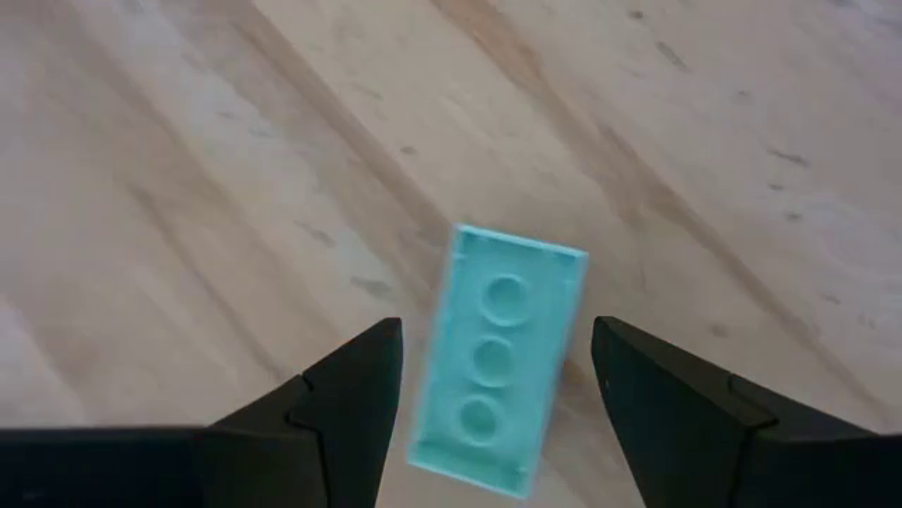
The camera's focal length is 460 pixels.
Question: How far ahead of the fingertips is the blue brick at pixel (496, 361), measured along the gripper's pointing direction? Use millimeters.
Answer: approx. 8 mm

Question: Please give the horizontal and the vertical move that line up the jaws with the blue brick at pixel (496, 361). Use millimeters.
Answer: 1 mm right, then 13 mm down

